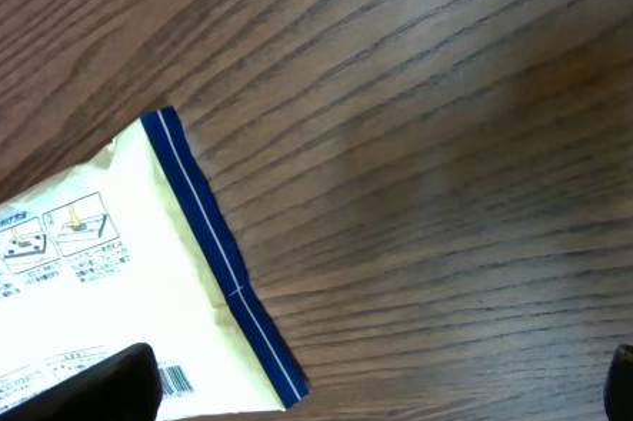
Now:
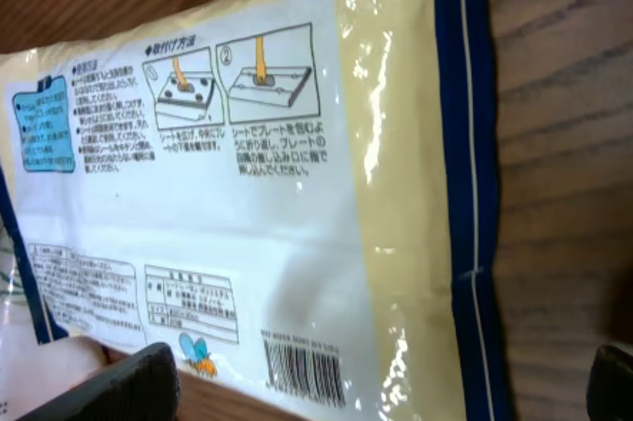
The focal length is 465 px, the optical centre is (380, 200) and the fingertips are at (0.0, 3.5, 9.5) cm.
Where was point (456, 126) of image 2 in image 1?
[197, 220]
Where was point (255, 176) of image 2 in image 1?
[91, 281]
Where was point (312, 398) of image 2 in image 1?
[175, 396]
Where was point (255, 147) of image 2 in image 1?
[85, 266]
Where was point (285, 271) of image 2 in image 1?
[128, 328]
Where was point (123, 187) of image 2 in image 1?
[0, 317]
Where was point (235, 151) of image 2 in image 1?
[73, 272]
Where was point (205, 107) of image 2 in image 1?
[42, 252]
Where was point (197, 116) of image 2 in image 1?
[39, 258]
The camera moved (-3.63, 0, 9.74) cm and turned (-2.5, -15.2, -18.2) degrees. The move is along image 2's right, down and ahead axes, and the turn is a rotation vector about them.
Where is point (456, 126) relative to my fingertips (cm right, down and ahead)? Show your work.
In image 1: (197, 220)
Lens distortion: small
Corrected for the turn = (197, 220) rotated by (2.5, 15.2, 18.2) degrees = (333, 164)
Shift in x = 333 - 456 = -123 px
Pixels from centre = 333 - 380 = -47 px
Depth = (focal length * move right - pixels from centre * move ahead) / shift = (465 * (-3.63) - (-47) * 9.74) / (-123) = (-1687.95 - (-457.78)) / (-123) = -1230.17 / (-123) = 10.0 cm
Right of the camera = (x - centre x) * depth / focal length = (456 - 380) * 10.0 / 465 = 1.6 cm
Down from the camera = (y - centre y) * depth / focal length = (126 - 200) * 10.0 / 465 = -1.6 cm
From the fingertips = (right, down, depth) - fingertips = (1.6, -1.6, 10.0) - (0.0, 3.5, 9.5) = (1.6, -5.1, 0.5) cm
Between the fingers? no
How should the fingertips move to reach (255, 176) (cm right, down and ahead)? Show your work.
In image 1: (91, 281)
Lens distortion: small, but the shift is too small to rely on once the turn is undone
Depth by eye ≈ 11.4 cm
Right of the camera = (x - centre x) * depth / focal length = (255 - 380) * 11.4 / 465 = -3.1 cm
Down from the camera = (y - centre y) * depth / focal length = (176 - 200) * 11.4 / 465 = -0.6 cm
From the fingertips = (right, down, depth) - fingertips = (-3.1, -0.6, 11.4) - (0.0, 3.5, 9.5) = (-3.1, -4.1, 1.9) cm
Between the fingers? no
